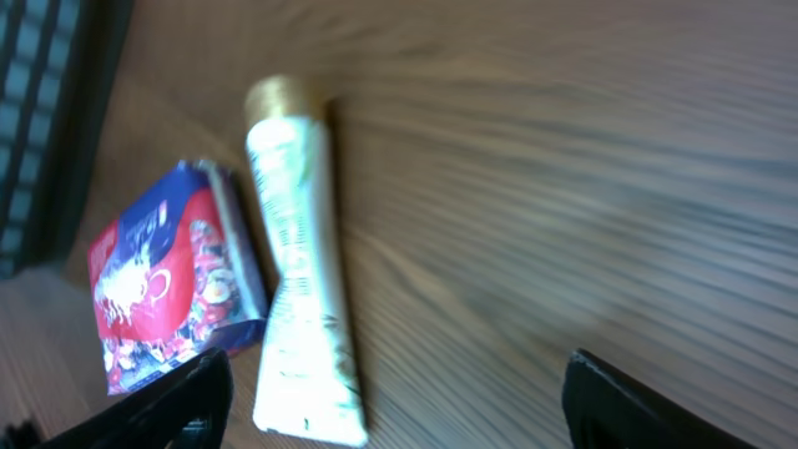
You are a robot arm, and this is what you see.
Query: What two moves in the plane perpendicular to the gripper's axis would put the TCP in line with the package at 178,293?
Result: Left: 132mm; down: 69mm.
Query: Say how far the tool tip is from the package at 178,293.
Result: ~199mm.
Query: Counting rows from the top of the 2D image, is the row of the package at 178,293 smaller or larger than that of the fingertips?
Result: Smaller.
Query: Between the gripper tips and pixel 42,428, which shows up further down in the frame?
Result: Pixel 42,428.
